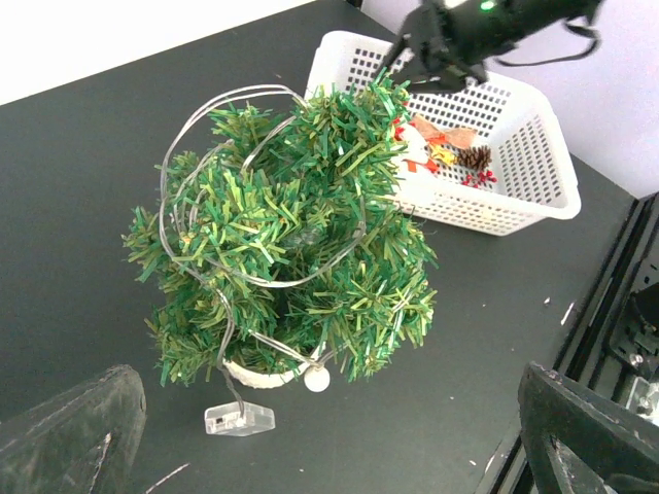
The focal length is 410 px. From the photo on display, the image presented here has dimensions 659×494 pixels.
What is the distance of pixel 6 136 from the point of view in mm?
481

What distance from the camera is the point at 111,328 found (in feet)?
1.281

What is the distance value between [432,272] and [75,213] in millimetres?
424

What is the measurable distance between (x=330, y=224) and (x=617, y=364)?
0.466 metres

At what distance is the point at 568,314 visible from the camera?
0.526 metres

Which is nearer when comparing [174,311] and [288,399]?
[174,311]

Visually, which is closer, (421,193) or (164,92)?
(421,193)

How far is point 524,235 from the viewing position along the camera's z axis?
1.921ft

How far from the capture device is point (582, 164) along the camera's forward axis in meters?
0.716

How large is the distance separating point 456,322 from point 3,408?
0.451 meters

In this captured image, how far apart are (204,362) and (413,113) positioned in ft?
1.723

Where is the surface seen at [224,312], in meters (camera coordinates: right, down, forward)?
(-0.052, 0.031, 0.199)

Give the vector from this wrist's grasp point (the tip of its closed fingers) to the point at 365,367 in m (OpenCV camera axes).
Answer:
(0.020, 0.038, 0.147)

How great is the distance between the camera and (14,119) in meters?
0.496

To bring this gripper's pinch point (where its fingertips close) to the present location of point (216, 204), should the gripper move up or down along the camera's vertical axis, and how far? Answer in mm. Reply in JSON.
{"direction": "up", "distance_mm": 54}

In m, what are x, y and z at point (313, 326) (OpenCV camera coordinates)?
(-0.010, 0.043, 0.230)

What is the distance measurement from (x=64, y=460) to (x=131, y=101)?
0.590 meters

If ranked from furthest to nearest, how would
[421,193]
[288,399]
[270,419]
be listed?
[421,193]
[288,399]
[270,419]

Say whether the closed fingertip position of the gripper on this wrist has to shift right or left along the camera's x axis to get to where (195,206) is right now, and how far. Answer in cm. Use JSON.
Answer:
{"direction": "left", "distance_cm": 6.4}

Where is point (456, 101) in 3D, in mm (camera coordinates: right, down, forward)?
(192, -228, 618)

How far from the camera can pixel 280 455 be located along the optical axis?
364 millimetres

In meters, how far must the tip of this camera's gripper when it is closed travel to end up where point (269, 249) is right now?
0.103

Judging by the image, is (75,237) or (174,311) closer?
(174,311)

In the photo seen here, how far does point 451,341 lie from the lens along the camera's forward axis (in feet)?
1.527

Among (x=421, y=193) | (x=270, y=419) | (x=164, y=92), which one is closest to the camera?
(x=270, y=419)

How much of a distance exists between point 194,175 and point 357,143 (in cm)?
9.8

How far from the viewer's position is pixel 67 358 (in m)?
0.368
